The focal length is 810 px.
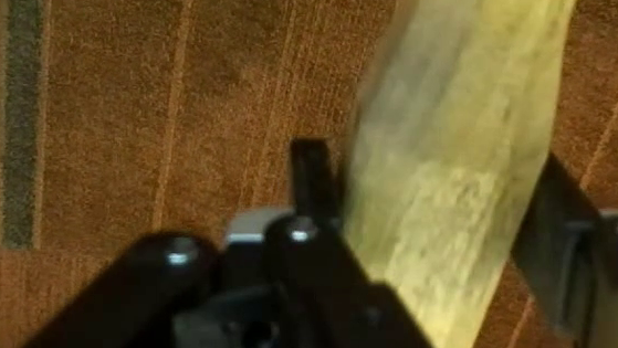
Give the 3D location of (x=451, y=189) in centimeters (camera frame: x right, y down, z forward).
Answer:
(2.5, 0.2, 14.3)

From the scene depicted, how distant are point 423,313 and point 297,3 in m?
0.902

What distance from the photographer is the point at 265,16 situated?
1.029m

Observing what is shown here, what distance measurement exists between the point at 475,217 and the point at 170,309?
63mm

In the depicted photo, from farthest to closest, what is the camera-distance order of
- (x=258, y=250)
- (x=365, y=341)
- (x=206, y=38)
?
(x=206, y=38), (x=258, y=250), (x=365, y=341)

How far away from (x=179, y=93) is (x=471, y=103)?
974 millimetres

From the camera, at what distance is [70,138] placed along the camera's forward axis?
1113mm

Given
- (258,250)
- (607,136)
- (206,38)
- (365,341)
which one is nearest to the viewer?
(365,341)

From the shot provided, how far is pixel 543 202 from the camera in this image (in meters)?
0.148

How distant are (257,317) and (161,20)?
0.945 metres

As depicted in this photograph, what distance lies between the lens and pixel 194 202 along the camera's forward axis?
3.899 feet

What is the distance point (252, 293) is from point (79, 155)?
105.7 centimetres

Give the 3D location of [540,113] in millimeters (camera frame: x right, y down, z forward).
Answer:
(40, -11, 143)

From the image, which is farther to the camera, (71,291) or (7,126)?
(71,291)

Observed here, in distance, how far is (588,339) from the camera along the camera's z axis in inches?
5.22

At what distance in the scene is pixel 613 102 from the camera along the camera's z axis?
1.133 meters

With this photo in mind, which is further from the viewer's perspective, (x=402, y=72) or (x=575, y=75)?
(x=575, y=75)

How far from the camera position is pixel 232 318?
120 mm

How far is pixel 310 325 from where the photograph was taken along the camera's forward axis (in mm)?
101

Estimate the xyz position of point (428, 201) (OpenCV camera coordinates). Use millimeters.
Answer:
(21, 5, 145)

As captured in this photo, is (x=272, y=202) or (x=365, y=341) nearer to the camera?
(x=365, y=341)

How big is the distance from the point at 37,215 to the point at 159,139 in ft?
0.750

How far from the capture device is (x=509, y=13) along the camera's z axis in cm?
13.2
